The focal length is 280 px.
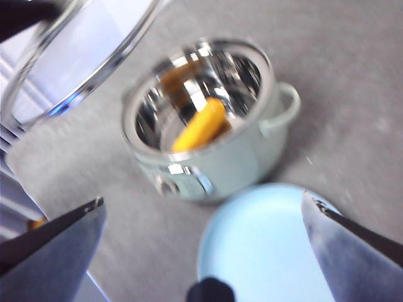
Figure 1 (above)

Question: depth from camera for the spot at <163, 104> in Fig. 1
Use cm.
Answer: 47.8

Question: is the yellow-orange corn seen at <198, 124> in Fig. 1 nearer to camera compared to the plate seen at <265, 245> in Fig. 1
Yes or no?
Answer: No

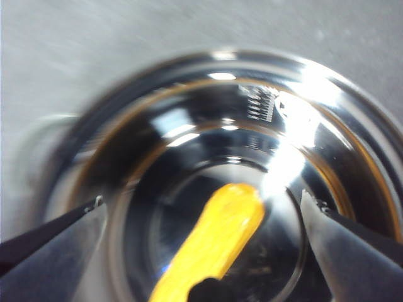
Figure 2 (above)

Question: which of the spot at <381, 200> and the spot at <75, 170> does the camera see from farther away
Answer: spot at <75, 170>

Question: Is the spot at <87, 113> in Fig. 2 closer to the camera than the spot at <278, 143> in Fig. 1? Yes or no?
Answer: Yes

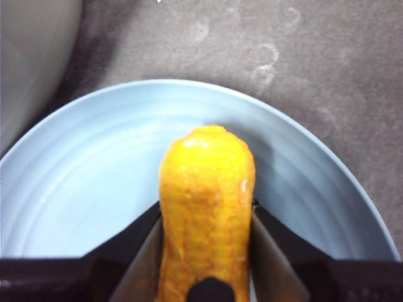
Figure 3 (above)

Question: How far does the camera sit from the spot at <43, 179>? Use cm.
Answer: 14.9

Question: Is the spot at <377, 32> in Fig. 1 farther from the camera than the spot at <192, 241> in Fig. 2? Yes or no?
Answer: Yes

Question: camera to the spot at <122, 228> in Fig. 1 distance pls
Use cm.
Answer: 48.1

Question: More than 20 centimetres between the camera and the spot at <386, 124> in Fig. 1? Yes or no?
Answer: Yes

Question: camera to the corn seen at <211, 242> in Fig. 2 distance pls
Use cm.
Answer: 20.0

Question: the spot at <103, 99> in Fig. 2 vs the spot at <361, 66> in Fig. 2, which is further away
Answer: spot at <361, 66> in Fig. 2

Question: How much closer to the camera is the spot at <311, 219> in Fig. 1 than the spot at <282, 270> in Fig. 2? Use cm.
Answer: 10.2

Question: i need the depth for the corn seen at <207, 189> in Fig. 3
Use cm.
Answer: 9.7

